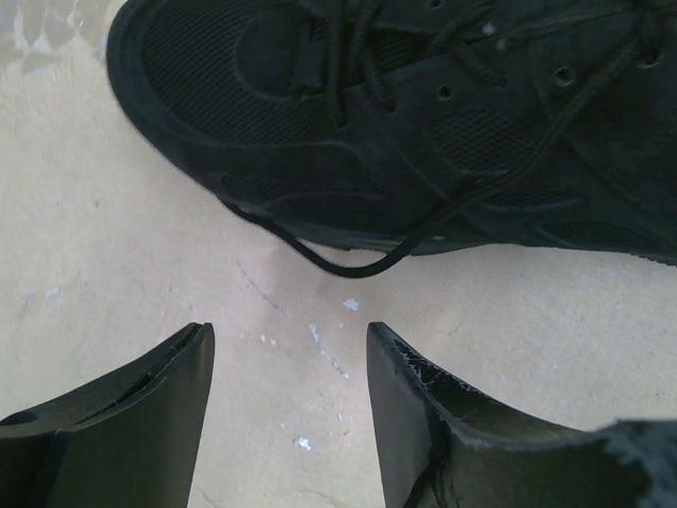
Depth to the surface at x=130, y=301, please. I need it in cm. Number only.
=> 22.2
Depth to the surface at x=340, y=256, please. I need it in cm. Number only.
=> 20.7
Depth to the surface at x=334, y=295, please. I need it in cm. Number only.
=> 20.9
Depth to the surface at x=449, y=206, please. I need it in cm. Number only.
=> 14.1
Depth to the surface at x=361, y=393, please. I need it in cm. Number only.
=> 21.0
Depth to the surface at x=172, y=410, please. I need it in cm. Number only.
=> 10.0
